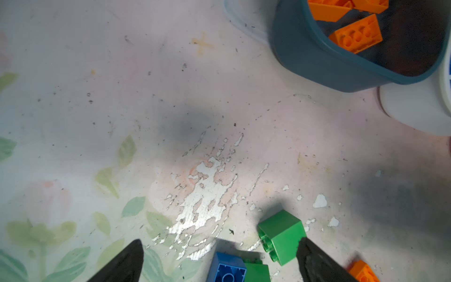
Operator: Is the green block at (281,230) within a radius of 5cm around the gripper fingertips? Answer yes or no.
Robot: no
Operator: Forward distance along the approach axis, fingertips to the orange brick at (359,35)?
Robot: 6.5in
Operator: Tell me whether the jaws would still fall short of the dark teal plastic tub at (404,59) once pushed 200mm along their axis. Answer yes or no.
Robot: no
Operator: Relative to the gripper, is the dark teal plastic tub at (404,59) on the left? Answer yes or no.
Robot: no
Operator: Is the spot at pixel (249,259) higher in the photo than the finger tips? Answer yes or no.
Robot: no
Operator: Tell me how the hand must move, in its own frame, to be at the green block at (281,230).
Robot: 2.6in right, 2.3in down, 2.1in forward
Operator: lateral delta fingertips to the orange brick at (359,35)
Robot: 6.7in right
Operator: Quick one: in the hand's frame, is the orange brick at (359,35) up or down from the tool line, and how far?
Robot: 4.7in up
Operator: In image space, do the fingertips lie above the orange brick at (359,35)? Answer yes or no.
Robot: no
